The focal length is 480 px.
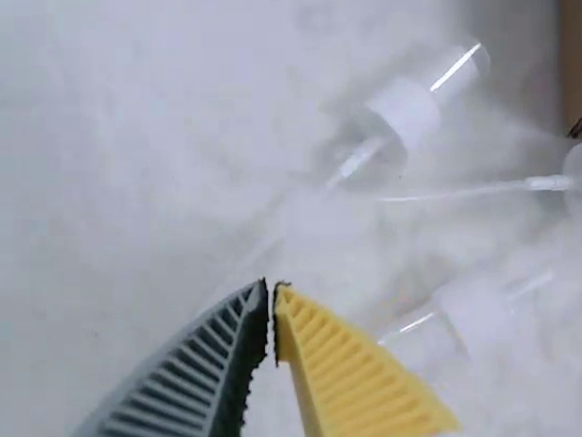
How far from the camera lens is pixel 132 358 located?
0.516 ft

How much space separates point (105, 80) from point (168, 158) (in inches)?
1.51

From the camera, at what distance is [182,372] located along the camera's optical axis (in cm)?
9.7

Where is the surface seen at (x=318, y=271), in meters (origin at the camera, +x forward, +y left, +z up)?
(0.157, -0.009, -0.018)

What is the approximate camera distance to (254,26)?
175 mm

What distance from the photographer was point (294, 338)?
111mm

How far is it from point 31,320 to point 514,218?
0.162 metres

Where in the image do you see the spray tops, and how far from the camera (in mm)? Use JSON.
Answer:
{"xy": [410, 105], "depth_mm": 150}

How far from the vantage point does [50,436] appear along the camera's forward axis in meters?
0.155

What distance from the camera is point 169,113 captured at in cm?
17.2

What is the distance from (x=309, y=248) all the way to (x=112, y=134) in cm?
8.0

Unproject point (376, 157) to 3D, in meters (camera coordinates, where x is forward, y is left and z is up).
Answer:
(0.162, -0.029, 0.021)

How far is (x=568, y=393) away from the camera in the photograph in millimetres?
144

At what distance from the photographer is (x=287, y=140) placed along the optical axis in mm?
166

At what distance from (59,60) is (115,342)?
0.341ft
